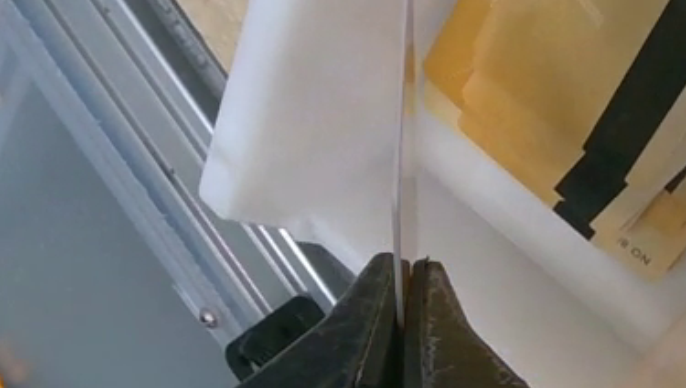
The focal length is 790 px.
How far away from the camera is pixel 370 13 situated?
170 millimetres

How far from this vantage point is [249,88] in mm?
170

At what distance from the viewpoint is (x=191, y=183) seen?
1.105ft

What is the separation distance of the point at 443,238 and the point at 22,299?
0.357 metres

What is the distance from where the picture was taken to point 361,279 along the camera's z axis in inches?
5.16

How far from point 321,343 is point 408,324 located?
0.014 meters

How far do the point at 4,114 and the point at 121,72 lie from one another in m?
0.120

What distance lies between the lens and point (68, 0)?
34.0 cm

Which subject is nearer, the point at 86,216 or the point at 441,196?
the point at 441,196

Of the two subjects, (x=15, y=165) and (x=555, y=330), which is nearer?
(x=555, y=330)

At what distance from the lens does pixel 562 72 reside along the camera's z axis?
0.190 m

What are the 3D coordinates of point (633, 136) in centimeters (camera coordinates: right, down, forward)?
(7.1, -1.4, 18.5)

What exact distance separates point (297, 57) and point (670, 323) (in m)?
0.125

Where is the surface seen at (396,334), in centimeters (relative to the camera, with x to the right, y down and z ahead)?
(0.7, 1.8, 10.6)

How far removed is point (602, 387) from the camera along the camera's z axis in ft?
0.711

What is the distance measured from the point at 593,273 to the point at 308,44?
111mm

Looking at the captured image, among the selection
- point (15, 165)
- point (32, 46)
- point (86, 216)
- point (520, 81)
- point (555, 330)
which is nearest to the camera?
point (520, 81)

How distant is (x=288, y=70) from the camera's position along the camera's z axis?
0.544 ft

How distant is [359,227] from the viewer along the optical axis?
8.62 inches

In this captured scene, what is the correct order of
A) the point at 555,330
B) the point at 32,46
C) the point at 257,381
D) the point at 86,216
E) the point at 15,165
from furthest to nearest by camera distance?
the point at 15,165, the point at 86,216, the point at 32,46, the point at 555,330, the point at 257,381

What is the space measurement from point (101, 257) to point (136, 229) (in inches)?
1.87

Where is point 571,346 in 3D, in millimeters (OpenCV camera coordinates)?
(66, 44, 222)

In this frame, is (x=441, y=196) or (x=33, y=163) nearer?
(x=441, y=196)
